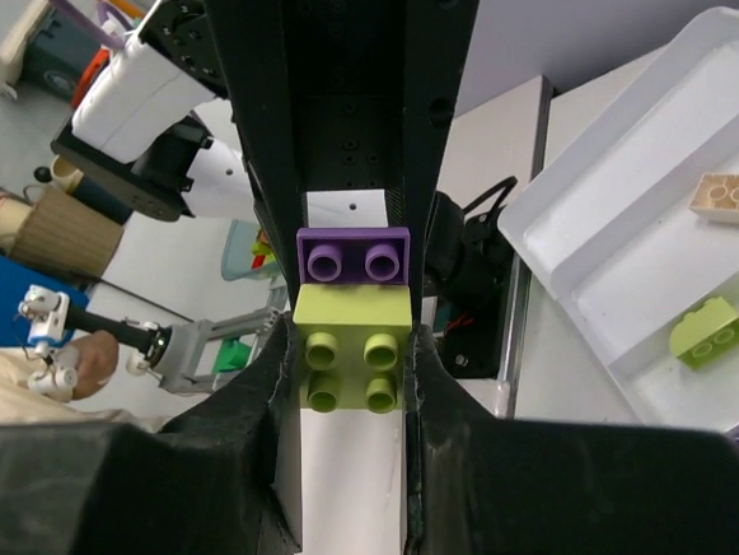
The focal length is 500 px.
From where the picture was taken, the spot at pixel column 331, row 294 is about 141 millimeters away.
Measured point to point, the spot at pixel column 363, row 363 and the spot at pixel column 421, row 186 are 77 millimeters apart.
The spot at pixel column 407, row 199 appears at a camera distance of 163 millimeters.
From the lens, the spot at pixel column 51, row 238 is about 2054 millimeters away.
